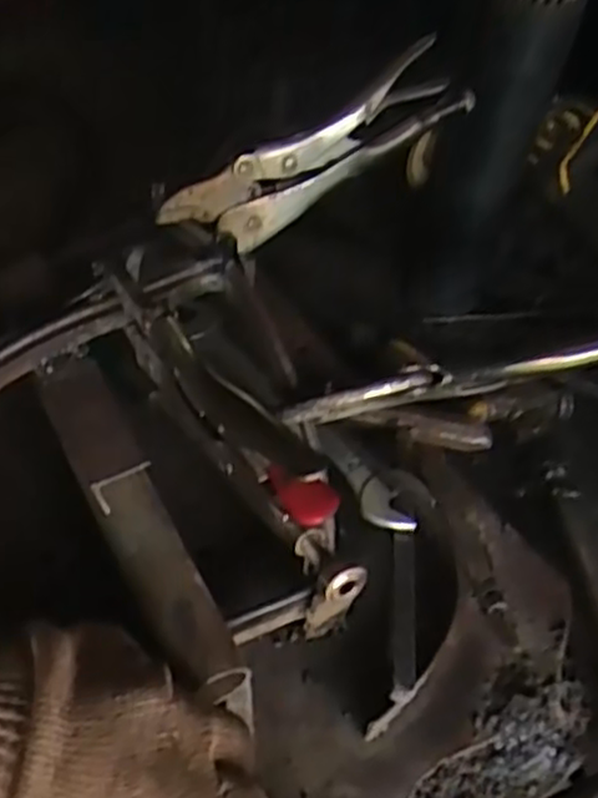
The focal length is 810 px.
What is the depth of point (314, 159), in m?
0.404
